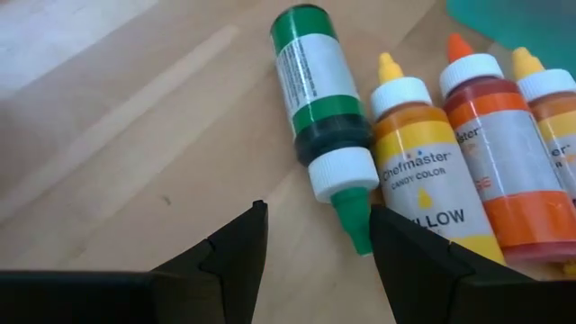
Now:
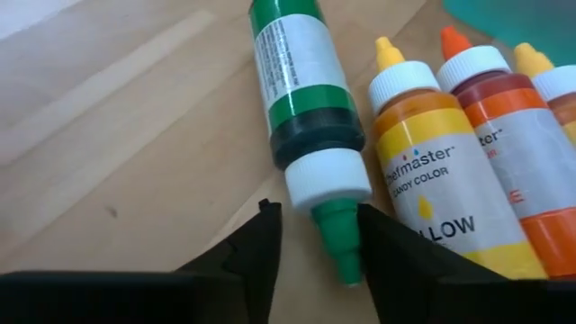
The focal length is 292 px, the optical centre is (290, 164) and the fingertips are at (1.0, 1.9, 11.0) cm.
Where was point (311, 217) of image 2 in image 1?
[330, 202]
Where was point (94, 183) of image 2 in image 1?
[149, 177]
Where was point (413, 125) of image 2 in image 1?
[404, 134]
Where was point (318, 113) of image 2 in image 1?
[333, 119]
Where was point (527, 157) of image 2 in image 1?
[500, 150]
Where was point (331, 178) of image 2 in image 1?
[346, 172]
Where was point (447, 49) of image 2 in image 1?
[451, 54]
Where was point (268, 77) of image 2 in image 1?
[291, 89]
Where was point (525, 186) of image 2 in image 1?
[494, 174]
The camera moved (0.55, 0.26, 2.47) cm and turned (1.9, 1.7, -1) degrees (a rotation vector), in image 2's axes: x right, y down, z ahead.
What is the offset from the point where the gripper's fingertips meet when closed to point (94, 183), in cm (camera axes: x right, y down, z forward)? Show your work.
Same point in image 1: (149, 177)
Lens distortion: small
Corrected for the turn = (149, 177) rotated by (-1.9, -1.7, 1) degrees = (138, 184)
Disparity in x = 138 - 94 = 44 px
Pixels from centre = 138 - 290 = -152 px
Depth = (focal length × move right - pixels from centre × move ahead) / disparity = (292 × 0.55 - (-152) × 2.47) / 44 = (160.6 - (-375.44)) / 44 = 536.04 / 44 = 12.2 cm
Right of the camera = (x - centre x) × depth / focal length = (94 - 290) × 12.2 / 292 = -8.2 cm
Down from the camera = (y - centre y) × depth / focal length = (183 - 164) × 12.2 / 292 = 0.8 cm
Offset = (right, down, depth) - fingertips = (-8.2, 0.8, 12.2) - (1.0, 1.9, 11.0) = (-9.2, -1.1, 1.2) cm
Between the fingers? no
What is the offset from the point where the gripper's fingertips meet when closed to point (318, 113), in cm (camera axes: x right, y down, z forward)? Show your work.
Same point in image 1: (333, 119)
Lens distortion: small
Corrected for the turn = (333, 119) rotated by (-1.9, -1.7, 1) degrees = (325, 130)
Disparity in y = 130 - 113 = 17 px
Pixels from centre = 130 - 164 = -34 px
Depth = (focal length × move down - pixels from centre × move ahead) / disparity = (292 × 0.26 - (-34) × 2.47) / 17 = (75.92 - (-83.98)) / 17 = 159.9 / 17 = 9.4 cm
Right of the camera = (x - centre x) × depth / focal length = (318 - 290) × 9.4 / 292 = 0.9 cm
Down from the camera = (y - centre y) × depth / focal length = (113 - 164) × 9.4 / 292 = -1.6 cm
Offset = (right, down, depth) - fingertips = (0.9, -1.6, 9.4) - (1.0, 1.9, 11.0) = (-0.1, -3.5, -1.6) cm
Between the fingers? no
